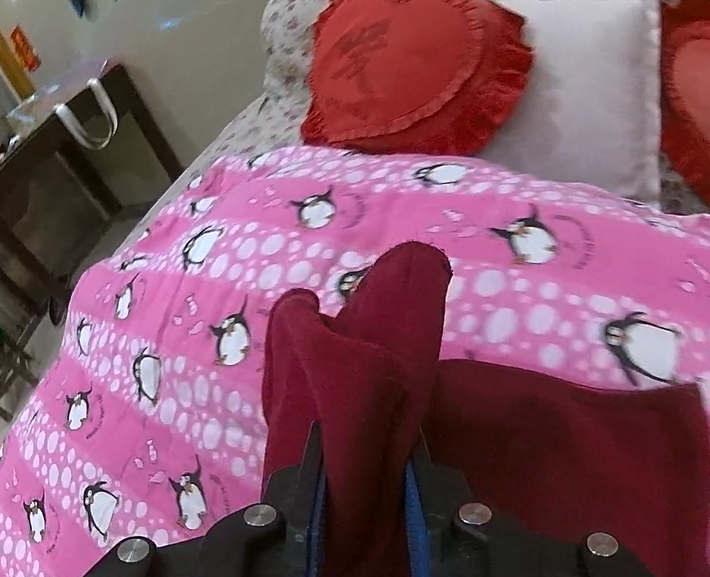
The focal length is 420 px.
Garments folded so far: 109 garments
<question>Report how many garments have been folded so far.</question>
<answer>So far, 109 garments have been folded.</answer>
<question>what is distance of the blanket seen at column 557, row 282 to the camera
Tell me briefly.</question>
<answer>Roughly 24.4 centimeters from the viewpoint.</answer>
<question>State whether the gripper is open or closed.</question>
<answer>Closed on maroon fabric</answer>
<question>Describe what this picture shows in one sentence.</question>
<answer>A two-jawed gripper holds up part of a maroon cloth over a bed with a pink penguin-print cover, with red heart-shaped cushions and a white pillow behind it and a dark table off to the left.</answer>
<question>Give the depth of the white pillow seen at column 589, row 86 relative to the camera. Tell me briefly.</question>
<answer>Approximately 46.6 centimeters.</answer>
